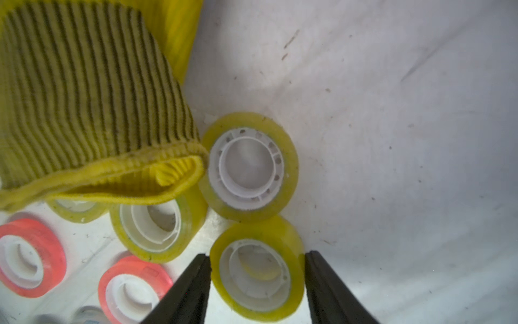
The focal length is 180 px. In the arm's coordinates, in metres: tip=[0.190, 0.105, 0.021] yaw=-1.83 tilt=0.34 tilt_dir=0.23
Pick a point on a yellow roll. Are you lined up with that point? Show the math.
Yellow roll: at (258, 294)
Spot straight below the gripper: (259, 249)
Error right in the image ≈ 0.001 m
Error up in the image ≈ -0.017 m
Image right, in the arm's axes = (cos(yaw), sin(yaw)) = (cos(-1.83), sin(-1.83)) = (-0.256, -0.967)
Image up, in the arm's axes = (-sin(yaw), cos(yaw)) = (0.967, -0.256)
Move = error right * image right + error up * image up = 0.001 * (-0.256, -0.967) + (-0.017) * (0.967, -0.256) = (-0.017, 0.003) m
Goal = tip + move = (0.190, 0.105) + (-0.017, 0.003) = (0.173, 0.108) m
Distance to move = sqrt((-0.017)^2 + 0.003^2) = 0.017 m
Lined up (within 0.02 m)? 0.017 < 0.02, so yes
